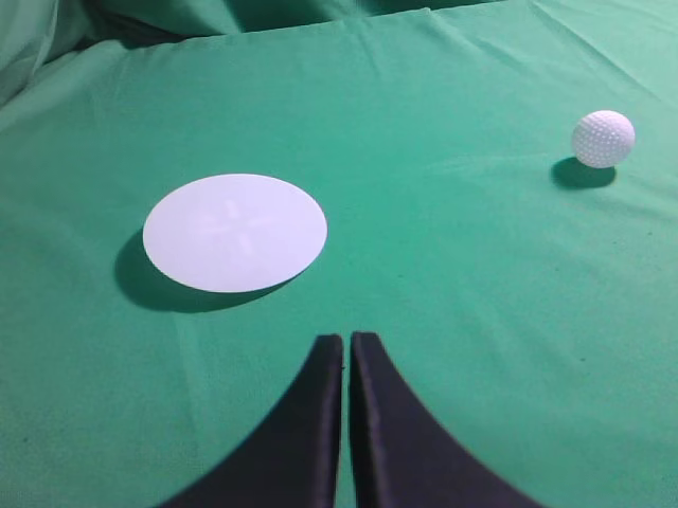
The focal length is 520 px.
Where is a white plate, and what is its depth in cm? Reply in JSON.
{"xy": [227, 233], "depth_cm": 34.3}
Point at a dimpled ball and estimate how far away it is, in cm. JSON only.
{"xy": [604, 137], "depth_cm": 35.1}
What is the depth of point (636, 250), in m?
0.312
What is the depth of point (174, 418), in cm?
25.2
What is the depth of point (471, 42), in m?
0.574
